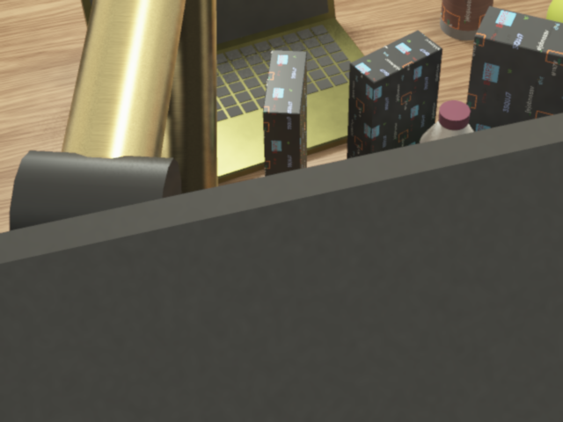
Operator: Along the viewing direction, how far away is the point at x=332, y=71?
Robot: Roughly 4.9 feet.
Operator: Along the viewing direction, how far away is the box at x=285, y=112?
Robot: Roughly 3.9 feet.
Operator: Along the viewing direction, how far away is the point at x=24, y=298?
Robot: Roughly 2.0 feet.
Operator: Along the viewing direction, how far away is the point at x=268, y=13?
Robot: Roughly 5.0 feet.
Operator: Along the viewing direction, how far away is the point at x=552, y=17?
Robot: Roughly 4.9 feet.
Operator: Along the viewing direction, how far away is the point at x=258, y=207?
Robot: Roughly 2.0 feet.
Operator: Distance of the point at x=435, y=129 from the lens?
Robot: Depth: 4.1 feet.
